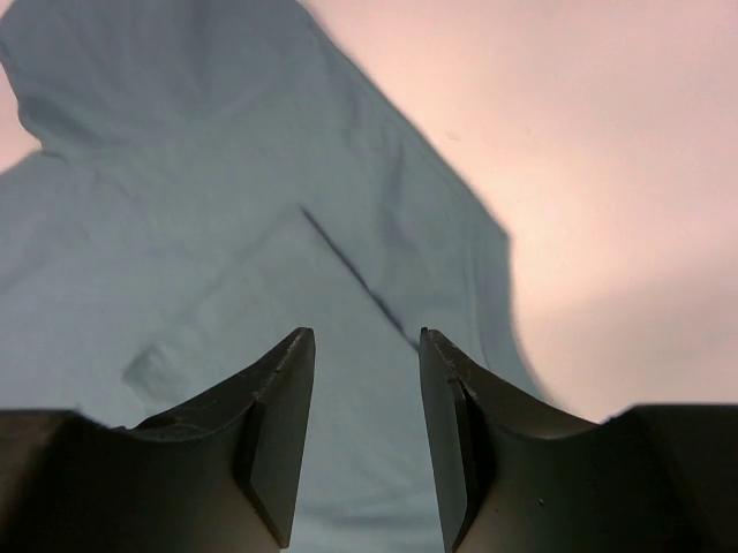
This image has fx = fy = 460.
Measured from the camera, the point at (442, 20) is 288 mm away.
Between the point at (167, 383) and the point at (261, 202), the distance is 152 mm.
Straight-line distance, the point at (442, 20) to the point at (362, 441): 285 mm.
